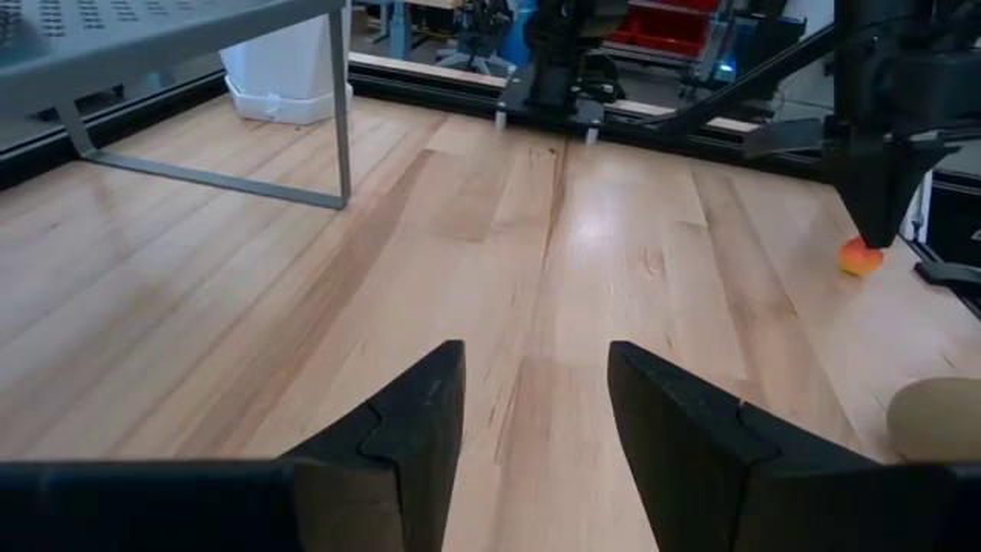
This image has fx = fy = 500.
Input: How deep is the tiny orange-red balls relative to the fingertips, in the gripper's pointing direction, in metres? A rough figure will do.
Output: 0.29 m
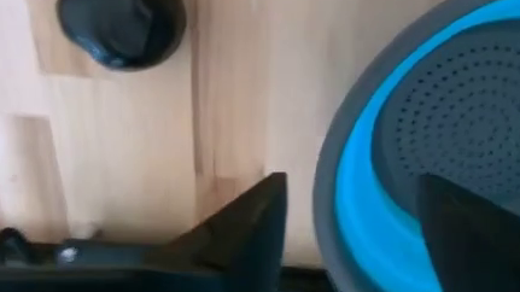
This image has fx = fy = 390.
Input: How deep is the dark purple ball at 121,12 relative to the fingertips, in the gripper's pointing direction, in metres? A rough figure will do.
Output: 0.09 m
